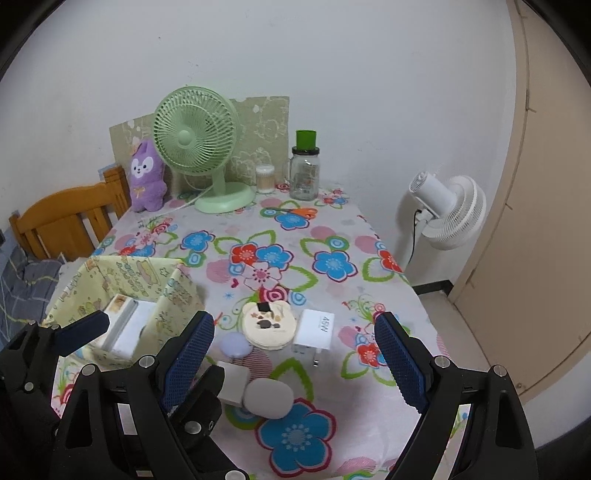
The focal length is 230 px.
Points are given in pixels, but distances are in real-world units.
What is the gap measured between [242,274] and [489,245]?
1222 mm

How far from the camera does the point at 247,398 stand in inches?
8.04

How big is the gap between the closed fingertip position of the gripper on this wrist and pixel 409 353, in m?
0.071

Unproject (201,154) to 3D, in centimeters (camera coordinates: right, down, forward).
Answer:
(-19.6, -20.8, 42.2)

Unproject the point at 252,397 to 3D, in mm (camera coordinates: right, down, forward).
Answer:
(-44, 155, 206)

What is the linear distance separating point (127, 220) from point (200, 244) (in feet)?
1.060

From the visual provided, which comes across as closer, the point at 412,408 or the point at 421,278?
the point at 412,408

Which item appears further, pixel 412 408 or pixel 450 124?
pixel 450 124

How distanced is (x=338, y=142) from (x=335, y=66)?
25.4 centimetres

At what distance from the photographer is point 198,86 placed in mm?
333

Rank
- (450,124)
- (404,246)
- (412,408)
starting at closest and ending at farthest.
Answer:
1. (412,408)
2. (450,124)
3. (404,246)

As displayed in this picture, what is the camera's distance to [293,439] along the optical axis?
18.0cm

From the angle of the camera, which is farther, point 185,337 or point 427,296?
point 427,296

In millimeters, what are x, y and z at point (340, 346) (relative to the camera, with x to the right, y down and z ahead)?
(61, 121, 275)

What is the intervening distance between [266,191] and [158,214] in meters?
0.325

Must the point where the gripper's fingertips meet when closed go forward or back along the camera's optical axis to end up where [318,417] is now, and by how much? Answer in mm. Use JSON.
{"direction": "forward", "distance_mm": 71}

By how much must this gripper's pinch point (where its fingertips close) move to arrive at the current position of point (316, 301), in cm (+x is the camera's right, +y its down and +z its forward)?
(3.4, 3.6, 20.7)

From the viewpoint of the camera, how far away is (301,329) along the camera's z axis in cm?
26.9

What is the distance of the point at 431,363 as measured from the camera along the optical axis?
0.066m

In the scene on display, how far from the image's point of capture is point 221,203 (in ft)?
1.821

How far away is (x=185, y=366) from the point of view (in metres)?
0.076

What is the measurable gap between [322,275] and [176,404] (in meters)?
0.331

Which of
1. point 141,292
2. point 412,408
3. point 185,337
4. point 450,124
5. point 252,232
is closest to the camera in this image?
point 185,337

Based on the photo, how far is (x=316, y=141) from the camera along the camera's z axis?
25.19 inches

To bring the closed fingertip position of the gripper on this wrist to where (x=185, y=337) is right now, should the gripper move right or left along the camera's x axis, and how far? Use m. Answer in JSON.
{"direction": "left", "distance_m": 0.048}

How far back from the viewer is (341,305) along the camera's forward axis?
33.0 centimetres

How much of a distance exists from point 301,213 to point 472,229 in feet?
1.734
